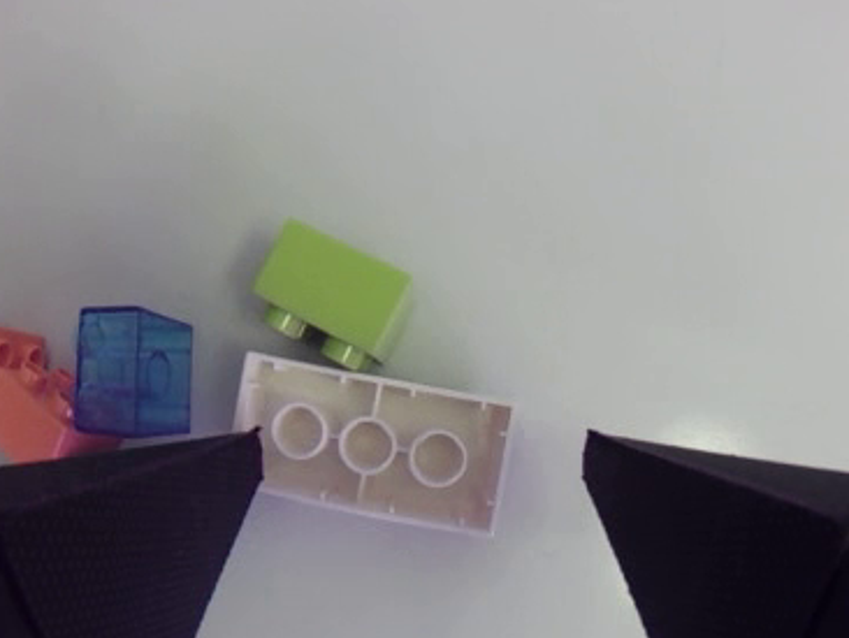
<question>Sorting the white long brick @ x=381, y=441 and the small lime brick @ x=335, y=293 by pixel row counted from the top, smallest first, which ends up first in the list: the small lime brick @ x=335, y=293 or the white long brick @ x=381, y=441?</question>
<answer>the small lime brick</answer>
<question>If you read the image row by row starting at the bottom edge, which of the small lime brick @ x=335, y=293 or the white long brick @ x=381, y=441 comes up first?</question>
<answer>the white long brick</answer>
